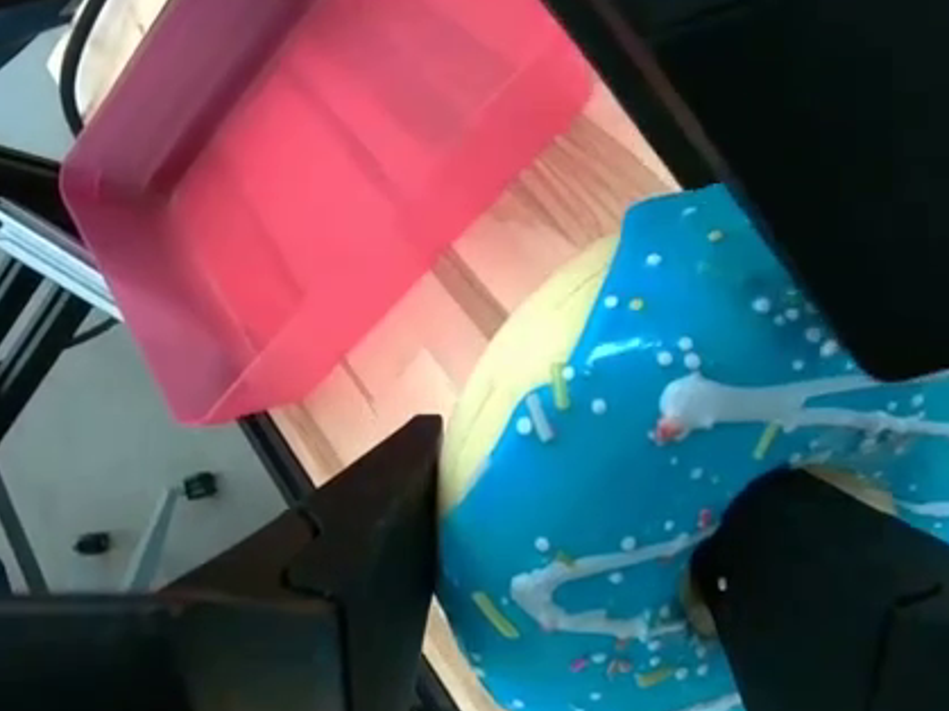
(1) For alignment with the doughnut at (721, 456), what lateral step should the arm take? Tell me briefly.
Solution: Looks like 1.4 centimeters right.
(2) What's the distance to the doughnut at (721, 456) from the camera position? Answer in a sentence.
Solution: I'd say 7.9 centimeters.
